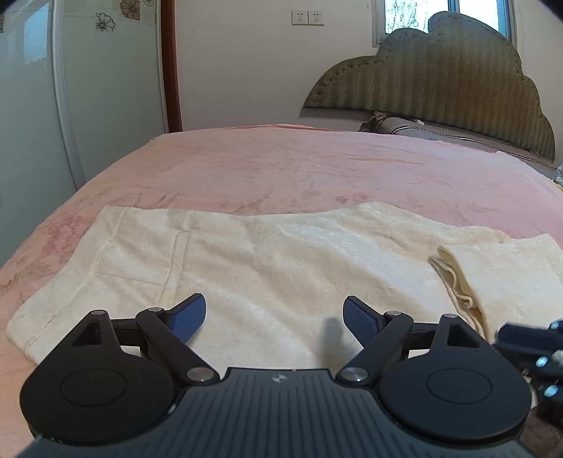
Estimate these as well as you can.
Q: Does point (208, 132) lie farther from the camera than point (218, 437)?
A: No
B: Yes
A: B
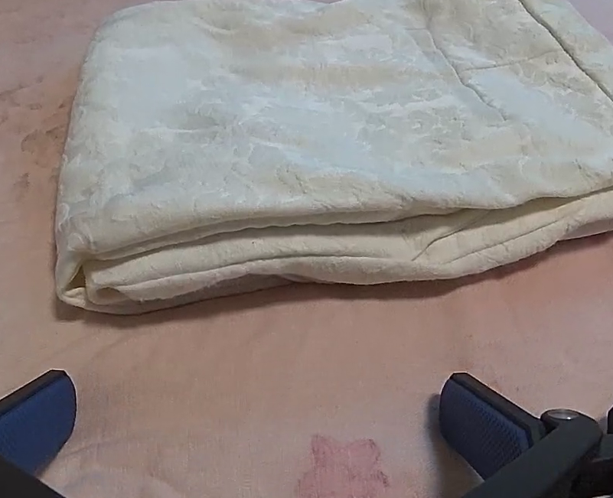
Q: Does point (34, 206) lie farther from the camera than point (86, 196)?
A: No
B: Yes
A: B
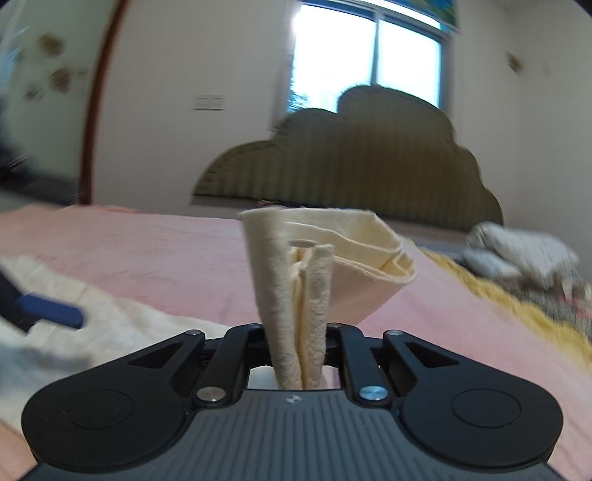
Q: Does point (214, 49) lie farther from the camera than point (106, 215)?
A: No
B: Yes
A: B
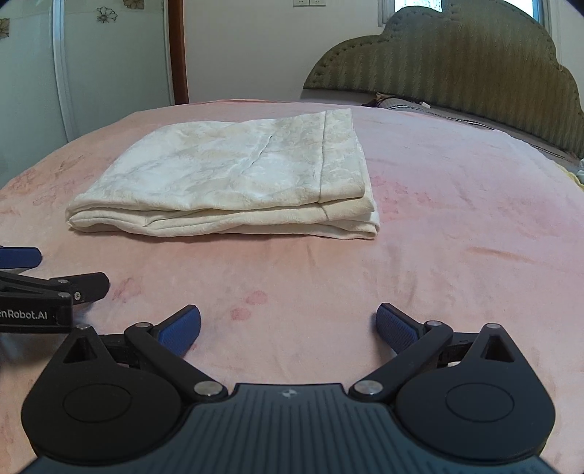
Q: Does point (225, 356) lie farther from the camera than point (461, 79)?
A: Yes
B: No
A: B
